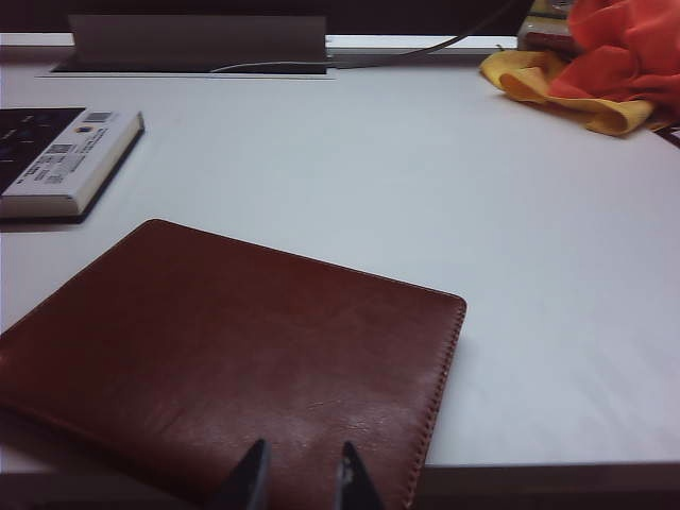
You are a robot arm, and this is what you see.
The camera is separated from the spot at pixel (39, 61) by 69.0 cm.
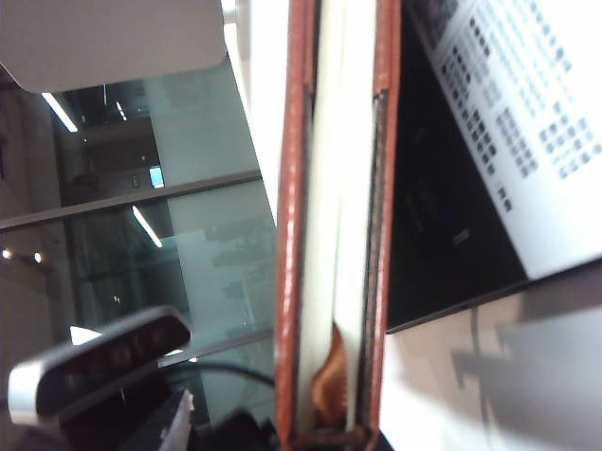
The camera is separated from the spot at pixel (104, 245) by 279.9 cm.
